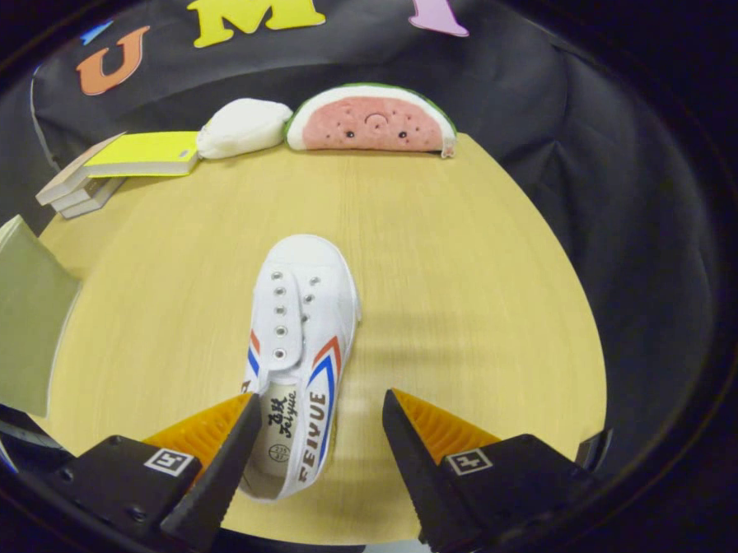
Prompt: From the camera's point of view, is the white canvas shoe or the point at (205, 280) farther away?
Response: the point at (205, 280)

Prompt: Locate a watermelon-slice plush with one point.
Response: (371, 119)

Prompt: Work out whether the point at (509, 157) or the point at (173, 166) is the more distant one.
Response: the point at (509, 157)

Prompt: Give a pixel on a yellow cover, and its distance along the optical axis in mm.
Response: (128, 155), 317 mm

